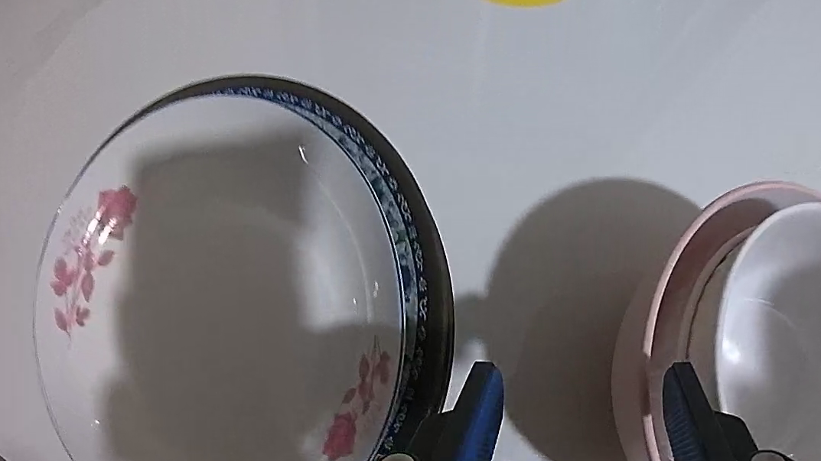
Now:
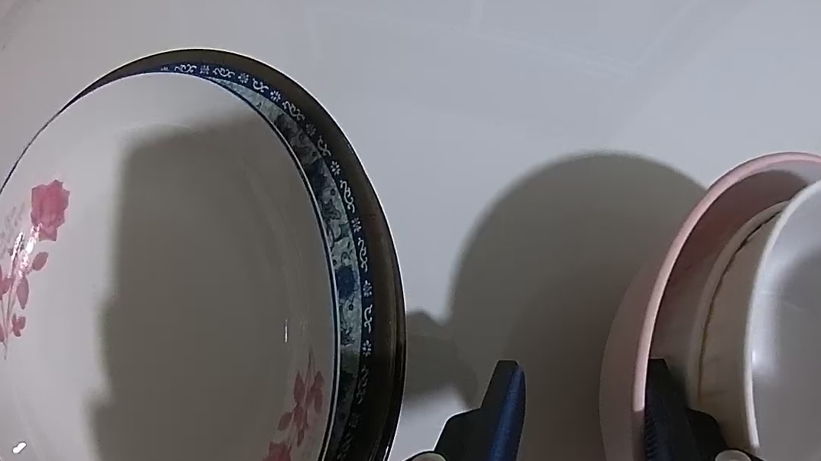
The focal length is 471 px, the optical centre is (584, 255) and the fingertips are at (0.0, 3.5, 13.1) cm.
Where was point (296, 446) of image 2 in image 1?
[361, 415]
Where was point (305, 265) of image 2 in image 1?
[367, 264]
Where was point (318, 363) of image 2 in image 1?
[384, 344]
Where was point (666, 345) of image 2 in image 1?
[662, 350]
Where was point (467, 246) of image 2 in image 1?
[500, 254]
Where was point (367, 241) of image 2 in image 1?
[423, 246]
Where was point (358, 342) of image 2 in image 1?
[414, 328]
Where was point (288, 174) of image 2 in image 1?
[354, 187]
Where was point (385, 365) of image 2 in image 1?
[438, 347]
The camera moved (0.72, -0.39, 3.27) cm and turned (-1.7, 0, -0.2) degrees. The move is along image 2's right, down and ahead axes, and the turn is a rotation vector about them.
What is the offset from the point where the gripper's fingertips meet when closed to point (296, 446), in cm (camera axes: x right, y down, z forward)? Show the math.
Same point in image 1: (361, 415)
Lens distortion: too large to triangulate
Estimated depth ≈ 11.3 cm
Right of the camera ≈ -8.6 cm
Down from the camera ≈ 5.7 cm
Offset = (right, down, depth) − fingertips = (-8.6, 5.7, 11.3) − (0.0, 3.5, 13.1) = (-8.6, 2.2, -1.8) cm
Is that point where the fingertips would close? no
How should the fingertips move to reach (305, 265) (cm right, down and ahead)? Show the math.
Same point in image 1: (367, 264)
Lens distortion: too large to triangulate
Estimated depth ≈ 13.0 cm
Right of the camera ≈ -8.8 cm
Down from the camera ≈ 0.3 cm
Offset = (right, down, depth) − fingertips = (-8.8, 0.3, 13.0) − (0.0, 3.5, 13.1) = (-8.8, -3.2, -0.1) cm
Is that point where the fingertips would close? no
